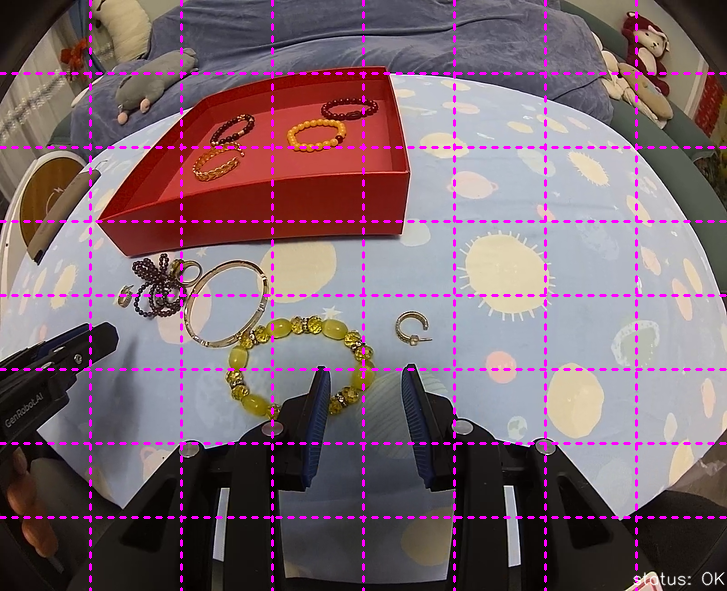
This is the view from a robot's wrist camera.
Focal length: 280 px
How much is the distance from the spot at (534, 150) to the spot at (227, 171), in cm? 32.1
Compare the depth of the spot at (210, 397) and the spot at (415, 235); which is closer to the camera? spot at (210, 397)
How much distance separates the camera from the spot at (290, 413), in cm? 8.5
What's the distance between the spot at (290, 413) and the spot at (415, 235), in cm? 13.8
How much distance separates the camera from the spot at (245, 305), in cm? 16.1
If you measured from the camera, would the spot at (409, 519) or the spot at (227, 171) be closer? spot at (409, 519)
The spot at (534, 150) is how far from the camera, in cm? 23.4
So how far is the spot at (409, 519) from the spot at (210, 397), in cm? 12.3
